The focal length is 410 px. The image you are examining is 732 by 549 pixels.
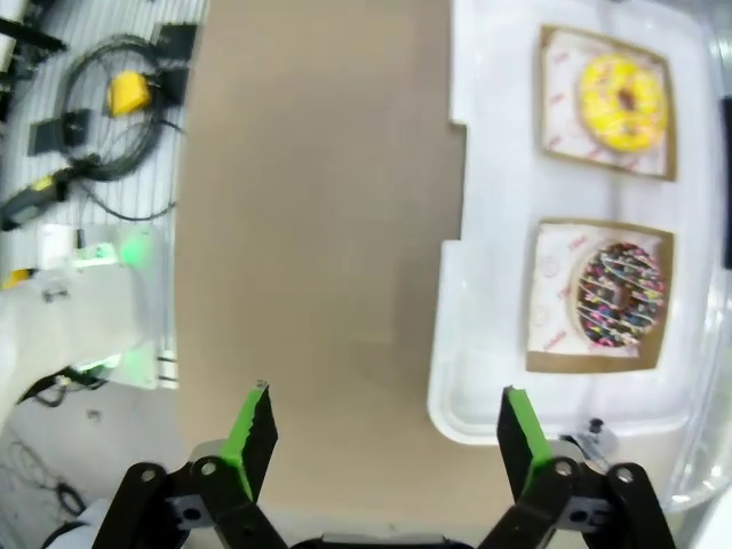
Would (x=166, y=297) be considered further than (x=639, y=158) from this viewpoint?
Yes

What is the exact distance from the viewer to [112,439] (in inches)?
56.36

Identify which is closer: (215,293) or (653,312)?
(653,312)

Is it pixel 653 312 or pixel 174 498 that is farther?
pixel 653 312

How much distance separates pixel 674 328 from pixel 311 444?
39.0 centimetres

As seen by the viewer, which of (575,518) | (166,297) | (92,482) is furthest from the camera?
(92,482)

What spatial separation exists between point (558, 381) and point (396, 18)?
37.4cm

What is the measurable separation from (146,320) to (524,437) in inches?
21.92

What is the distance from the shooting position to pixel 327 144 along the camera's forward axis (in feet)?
1.163

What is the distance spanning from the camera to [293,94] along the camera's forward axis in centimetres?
35.1

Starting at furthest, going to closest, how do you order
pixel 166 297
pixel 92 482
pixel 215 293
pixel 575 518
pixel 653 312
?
pixel 92 482, pixel 166 297, pixel 215 293, pixel 653 312, pixel 575 518

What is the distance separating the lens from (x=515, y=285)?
0.349 meters

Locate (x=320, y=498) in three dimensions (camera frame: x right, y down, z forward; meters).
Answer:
(-0.049, 0.228, 0.402)

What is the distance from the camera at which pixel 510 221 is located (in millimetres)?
342

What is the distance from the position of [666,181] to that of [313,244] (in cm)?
33.7

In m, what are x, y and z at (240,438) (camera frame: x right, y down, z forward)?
(-0.039, 0.048, 0.118)

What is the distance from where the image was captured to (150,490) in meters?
0.089

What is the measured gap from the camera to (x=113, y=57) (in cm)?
49.5

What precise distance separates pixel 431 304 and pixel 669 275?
22.6 cm

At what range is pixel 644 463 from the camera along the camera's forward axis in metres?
0.363

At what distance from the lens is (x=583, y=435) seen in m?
0.327

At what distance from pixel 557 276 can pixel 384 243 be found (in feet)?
0.520

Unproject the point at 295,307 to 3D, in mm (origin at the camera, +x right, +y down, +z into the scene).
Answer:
(-65, 21, 375)
